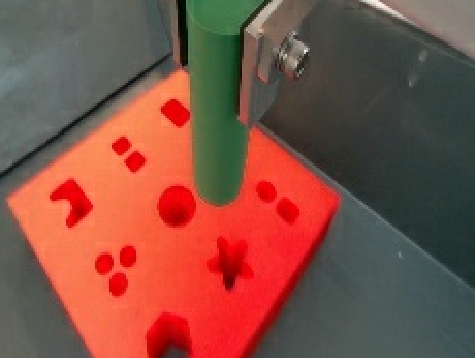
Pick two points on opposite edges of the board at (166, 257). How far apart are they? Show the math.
True size ≈ 23.1 cm
Endpoints: (77, 326), (295, 159)
Apparent size = √((295 - 77)² + (326 - 159)²) = 275 px
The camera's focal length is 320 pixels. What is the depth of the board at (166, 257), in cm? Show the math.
Distance from the camera = focal length × true size / apparent size = 320 × 23.1 / 275 = 26.9 cm
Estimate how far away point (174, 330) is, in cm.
26.2
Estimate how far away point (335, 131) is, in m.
0.37
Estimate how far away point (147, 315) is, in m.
0.25
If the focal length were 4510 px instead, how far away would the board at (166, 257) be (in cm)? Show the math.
Distance from the camera = focal length × true size / apparent size = 4510 × 23.1 / 275 = 378.8 cm
